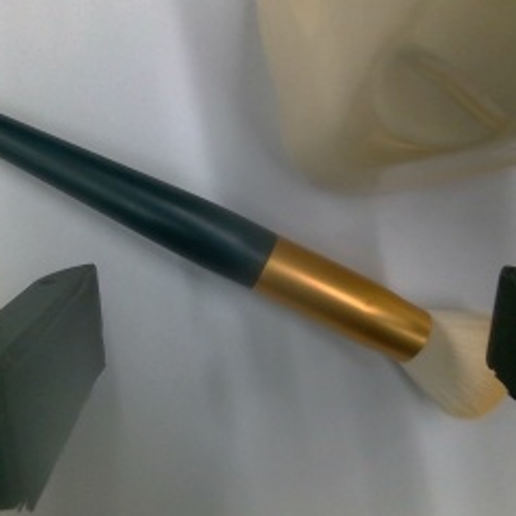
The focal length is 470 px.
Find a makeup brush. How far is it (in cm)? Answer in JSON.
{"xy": [435, 340], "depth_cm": 12.0}
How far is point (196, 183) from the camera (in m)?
0.13
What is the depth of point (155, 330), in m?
0.13
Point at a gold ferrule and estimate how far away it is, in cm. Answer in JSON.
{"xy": [306, 282], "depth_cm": 12.1}
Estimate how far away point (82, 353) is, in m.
0.09
